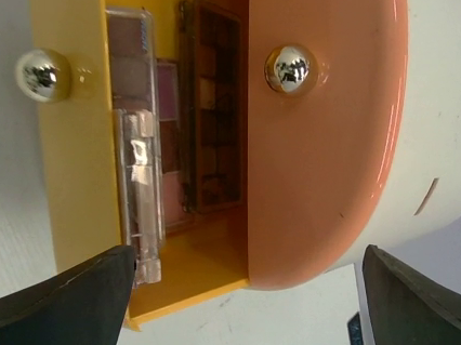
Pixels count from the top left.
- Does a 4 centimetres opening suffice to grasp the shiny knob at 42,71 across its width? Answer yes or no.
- yes
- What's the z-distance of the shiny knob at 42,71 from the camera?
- Around 176 millimetres.
